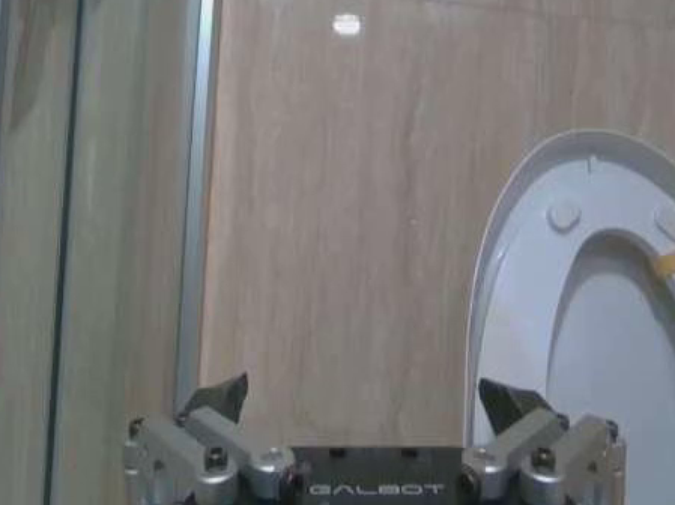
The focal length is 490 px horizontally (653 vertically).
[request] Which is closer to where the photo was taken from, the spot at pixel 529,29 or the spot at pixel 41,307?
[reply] The spot at pixel 41,307.
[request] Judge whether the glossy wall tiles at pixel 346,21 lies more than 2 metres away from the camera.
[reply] No.
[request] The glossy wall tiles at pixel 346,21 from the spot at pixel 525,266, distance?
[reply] About 0.491 metres.
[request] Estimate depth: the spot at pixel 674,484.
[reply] About 0.570 metres.
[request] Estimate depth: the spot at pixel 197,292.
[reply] About 0.845 metres.
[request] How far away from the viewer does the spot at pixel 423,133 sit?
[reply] About 0.874 metres.
